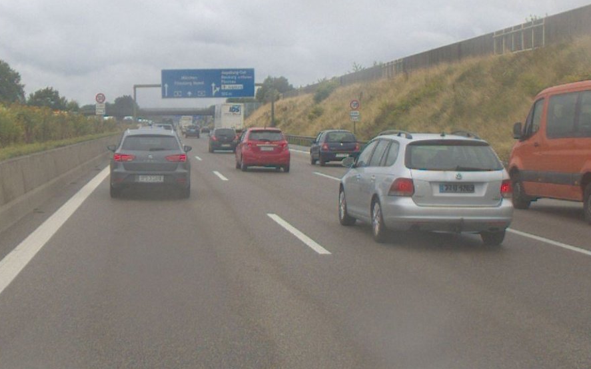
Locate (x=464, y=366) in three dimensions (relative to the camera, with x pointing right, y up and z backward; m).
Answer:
(1.08, -1.12, -7.23)

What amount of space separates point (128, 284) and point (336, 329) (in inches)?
112

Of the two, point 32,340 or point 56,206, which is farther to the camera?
point 56,206

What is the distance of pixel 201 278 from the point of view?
35.8 ft

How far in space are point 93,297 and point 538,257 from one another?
20.5 ft

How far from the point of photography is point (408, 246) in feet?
44.8

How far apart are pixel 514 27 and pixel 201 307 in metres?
71.7

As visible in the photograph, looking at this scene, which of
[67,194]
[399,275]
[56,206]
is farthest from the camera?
[67,194]

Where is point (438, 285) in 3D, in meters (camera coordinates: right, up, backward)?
(1.38, -0.93, -10.75)

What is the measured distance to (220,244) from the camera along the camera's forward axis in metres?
13.9

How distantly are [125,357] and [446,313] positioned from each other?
308 centimetres

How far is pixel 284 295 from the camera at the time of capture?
9974 millimetres

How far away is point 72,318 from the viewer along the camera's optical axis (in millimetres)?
8540

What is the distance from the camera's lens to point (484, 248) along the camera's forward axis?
47.1ft

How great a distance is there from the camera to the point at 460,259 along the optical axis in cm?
1300

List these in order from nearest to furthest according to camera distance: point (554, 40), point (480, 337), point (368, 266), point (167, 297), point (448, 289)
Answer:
point (480, 337)
point (167, 297)
point (448, 289)
point (368, 266)
point (554, 40)

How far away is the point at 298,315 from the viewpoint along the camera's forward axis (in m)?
9.01

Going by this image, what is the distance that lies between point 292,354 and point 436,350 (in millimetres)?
1043

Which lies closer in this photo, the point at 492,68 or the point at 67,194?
the point at 67,194

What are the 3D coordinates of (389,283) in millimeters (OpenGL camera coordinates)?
(907, -922, -10781)

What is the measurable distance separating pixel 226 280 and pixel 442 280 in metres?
2.22

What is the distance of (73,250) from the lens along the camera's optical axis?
13037 millimetres

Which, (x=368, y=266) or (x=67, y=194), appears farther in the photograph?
(x=67, y=194)
